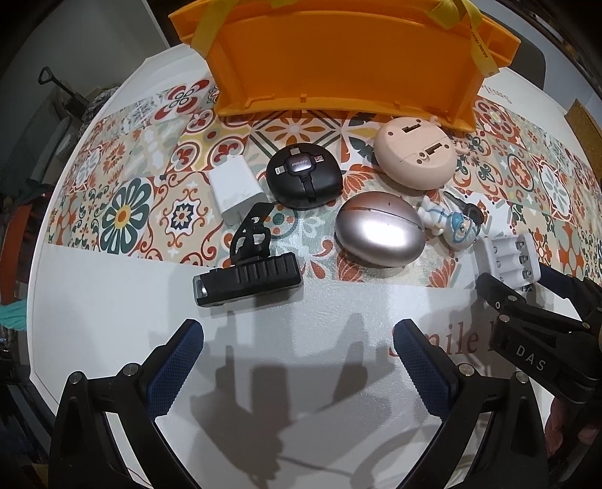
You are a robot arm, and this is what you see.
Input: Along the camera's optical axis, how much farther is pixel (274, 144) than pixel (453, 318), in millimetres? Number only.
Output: 56
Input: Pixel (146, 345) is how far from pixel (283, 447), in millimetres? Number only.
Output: 144
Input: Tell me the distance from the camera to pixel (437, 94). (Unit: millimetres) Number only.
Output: 152
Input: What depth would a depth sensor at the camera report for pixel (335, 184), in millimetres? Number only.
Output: 155
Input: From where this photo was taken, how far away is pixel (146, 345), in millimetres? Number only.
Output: 162
